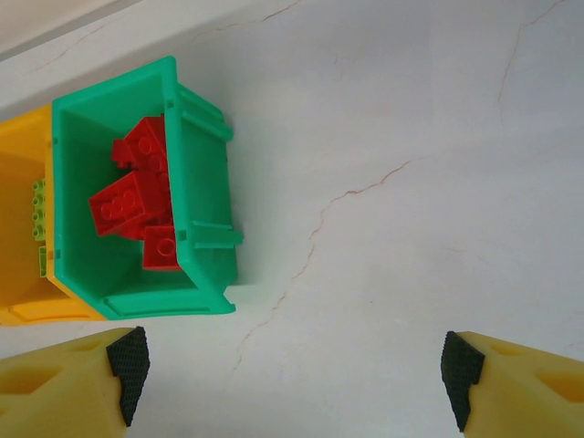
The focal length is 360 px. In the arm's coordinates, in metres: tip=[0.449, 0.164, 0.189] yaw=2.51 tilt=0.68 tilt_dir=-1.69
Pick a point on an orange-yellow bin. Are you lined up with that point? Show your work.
Orange-yellow bin: pixel (18, 182)
Going straight down, the gripper lands at: (382, 293)
Offset right in the image: about -0.348 m
Offset up in the image: about 0.096 m
Image right, in the arm's axes = (cos(yaw), sin(yaw)) = (cos(2.51), sin(2.51)) = (-0.807, 0.590)
Image up, in the arm's axes = (-sin(yaw), cos(yaw)) = (-0.590, -0.807)
Move = offset right * image right + offset up * image up = -0.348 * (-0.807, 0.590) + 0.096 * (-0.590, -0.807) = (0.224, -0.283) m
New position = tip + move = (0.449, 0.164) + (0.224, -0.283) = (0.673, -0.119) m
Length of the move = sqrt(0.224^2 + (-0.283)^2) = 0.361 m
Lined up (within 0.02 m)? 0.361 >= 0.02, so no
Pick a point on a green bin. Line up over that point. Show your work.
Green bin: pixel (205, 210)
Going straight down, the gripper lands at: (382, 293)
Offset right in the image: about -0.114 m
Offset up in the image: about 0.056 m
Image right, in the arm's axes = (cos(yaw), sin(yaw)) = (cos(2.51), sin(2.51)) = (-0.807, 0.590)
Image up, in the arm's axes = (-sin(yaw), cos(yaw)) = (-0.590, -0.807)
Move = offset right * image right + offset up * image up = -0.114 * (-0.807, 0.590) + 0.056 * (-0.590, -0.807) = (0.059, -0.112) m
New position = tip + move = (0.449, 0.164) + (0.059, -0.112) = (0.508, 0.052) m
Length of the move = sqrt(0.059^2 + (-0.112)^2) = 0.127 m
Lined up before the move (within 0.02 m)? 0.127 >= 0.02, so no
